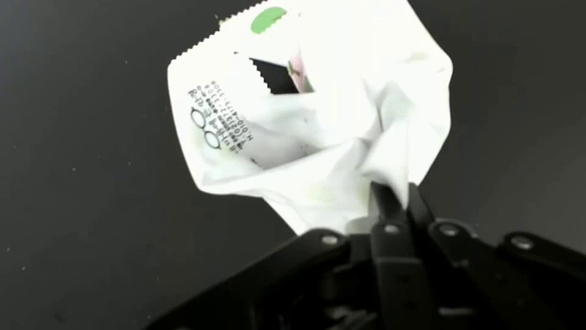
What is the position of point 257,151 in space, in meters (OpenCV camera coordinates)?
(-0.018, -0.007, 0.227)

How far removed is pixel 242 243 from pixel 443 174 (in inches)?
5.02

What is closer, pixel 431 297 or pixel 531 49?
pixel 431 297

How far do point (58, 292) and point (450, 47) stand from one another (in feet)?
0.877

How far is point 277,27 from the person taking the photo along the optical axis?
0.218 metres

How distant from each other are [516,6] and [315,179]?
14.7 cm

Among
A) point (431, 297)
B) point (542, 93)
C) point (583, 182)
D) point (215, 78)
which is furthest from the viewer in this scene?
point (583, 182)

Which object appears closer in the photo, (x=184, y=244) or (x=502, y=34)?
(x=502, y=34)

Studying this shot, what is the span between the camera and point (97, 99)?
0.234 metres

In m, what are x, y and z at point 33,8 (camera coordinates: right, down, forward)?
(-0.122, -0.073, 0.216)

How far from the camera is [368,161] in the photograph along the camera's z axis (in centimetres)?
16.9

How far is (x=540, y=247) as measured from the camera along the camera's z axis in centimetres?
11.5

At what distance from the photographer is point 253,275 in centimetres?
10.5

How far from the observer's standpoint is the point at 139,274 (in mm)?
276

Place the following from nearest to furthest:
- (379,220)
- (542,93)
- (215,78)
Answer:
(379,220) < (215,78) < (542,93)

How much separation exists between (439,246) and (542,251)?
2.6 cm

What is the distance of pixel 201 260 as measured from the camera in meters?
0.275

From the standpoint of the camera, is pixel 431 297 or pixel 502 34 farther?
pixel 502 34

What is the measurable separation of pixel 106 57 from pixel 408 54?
0.149 meters

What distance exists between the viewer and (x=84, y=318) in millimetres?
285

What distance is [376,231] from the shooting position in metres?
0.126

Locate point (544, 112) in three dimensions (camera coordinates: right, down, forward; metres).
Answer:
(0.146, -0.031, 0.253)

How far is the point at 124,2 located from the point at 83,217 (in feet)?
0.396
